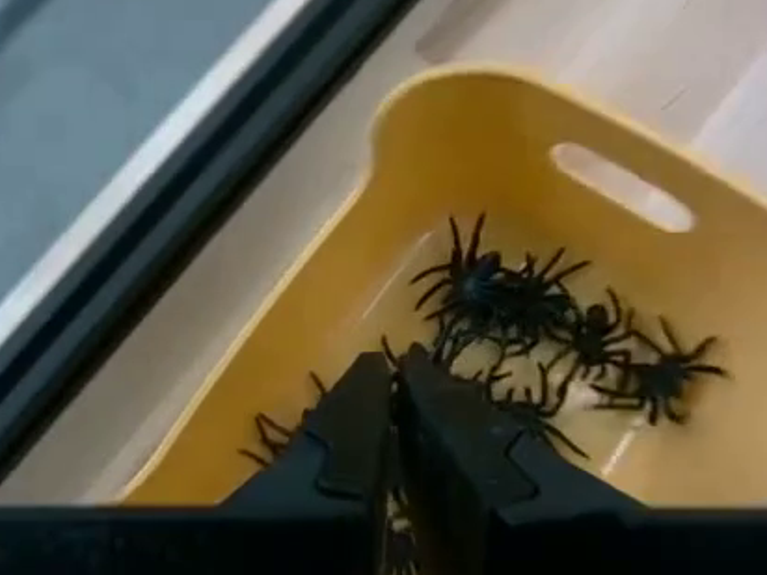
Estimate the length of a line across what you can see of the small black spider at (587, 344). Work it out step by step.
Real span ~ 1.9 cm
Endpoints: (569, 313), (606, 376)
Span in pixels = sqrt((606 - 569)**2 + (376 - 313)**2) = 73 px
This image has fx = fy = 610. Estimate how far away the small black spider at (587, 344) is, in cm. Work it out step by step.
Distance = focal length * real span / span in pixels = 610 * 1.9 / 73 = 15.9 cm
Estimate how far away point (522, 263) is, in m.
0.17
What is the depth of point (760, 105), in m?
0.17
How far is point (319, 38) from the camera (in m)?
0.19
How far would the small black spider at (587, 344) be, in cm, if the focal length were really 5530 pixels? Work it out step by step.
Distance = focal length * real span / span in pixels = 5530 * 1.9 / 73 = 143.9 cm
